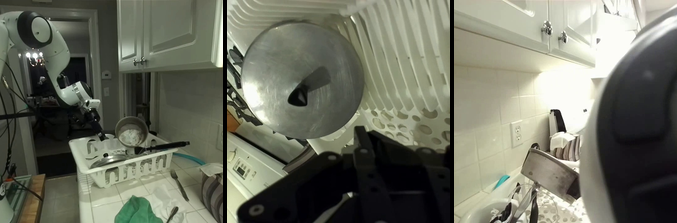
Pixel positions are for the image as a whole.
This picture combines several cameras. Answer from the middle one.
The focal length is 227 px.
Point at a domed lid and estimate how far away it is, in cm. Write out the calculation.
Pixel: (303, 81)
Endpoints: (242, 68), (362, 92)
Apparent size = √((362 - 242)² + (92 - 68)²) = 122 px
Real size ≈ 15.2 cm
Depth = focal length × real size / apparent size = 227 × 15.2 / 122 = 28.3 cm
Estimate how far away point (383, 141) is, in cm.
14.0
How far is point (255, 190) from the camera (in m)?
0.807
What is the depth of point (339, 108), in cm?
29.5
